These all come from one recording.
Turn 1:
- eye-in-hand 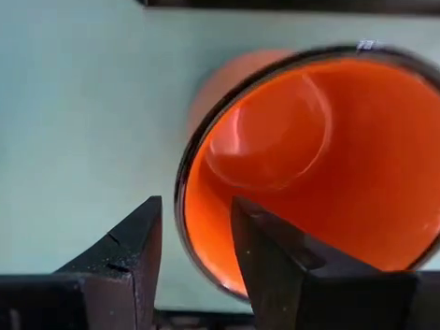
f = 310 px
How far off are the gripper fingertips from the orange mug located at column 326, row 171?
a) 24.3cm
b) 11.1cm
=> b)
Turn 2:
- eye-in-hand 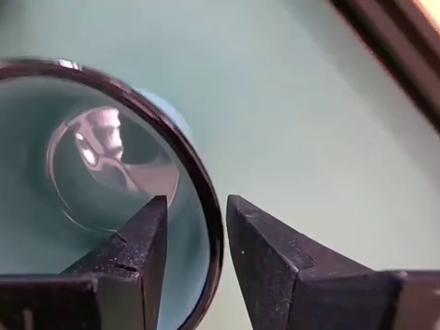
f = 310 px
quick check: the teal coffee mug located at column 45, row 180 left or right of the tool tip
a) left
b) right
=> a)
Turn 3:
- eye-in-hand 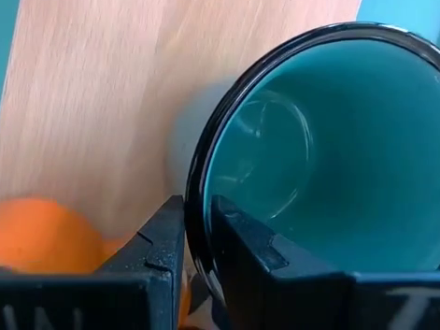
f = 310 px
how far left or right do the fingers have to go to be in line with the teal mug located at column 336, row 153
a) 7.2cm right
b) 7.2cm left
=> a)
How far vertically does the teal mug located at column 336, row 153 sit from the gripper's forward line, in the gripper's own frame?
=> 0.5cm up
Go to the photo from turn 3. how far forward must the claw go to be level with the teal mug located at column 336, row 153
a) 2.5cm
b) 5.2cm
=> b)
